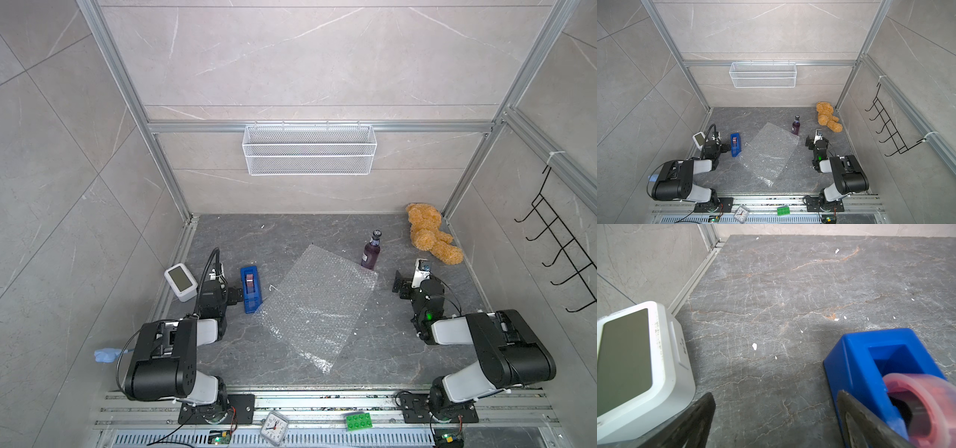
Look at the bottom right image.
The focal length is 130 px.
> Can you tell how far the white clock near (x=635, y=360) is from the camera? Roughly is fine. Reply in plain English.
The white clock near (x=635, y=360) appears at a camera distance of 13 cm.
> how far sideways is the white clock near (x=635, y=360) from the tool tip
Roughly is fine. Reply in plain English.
The off-center distance of the white clock near (x=635, y=360) from the gripper centerline is 14 cm to the left.
